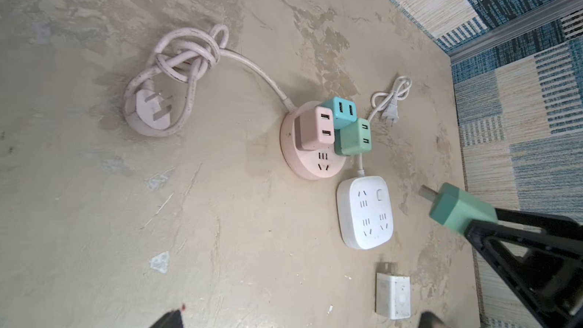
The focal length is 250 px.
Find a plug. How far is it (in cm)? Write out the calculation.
Pixel: (316, 120)
Edges: (312, 108), (316, 149)
Apparent size = √((316 − 312)² + (149 − 108)²) = 41 px
Real size ≈ 4.4 cm
Depth = focal length × real size / apparent size = 250 × 4.4 / 41 = 26.8 cm
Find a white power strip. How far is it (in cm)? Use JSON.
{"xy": [362, 194], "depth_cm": 37.0}
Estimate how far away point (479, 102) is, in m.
0.736
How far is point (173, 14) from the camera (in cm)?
27.3
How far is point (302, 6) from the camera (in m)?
0.402
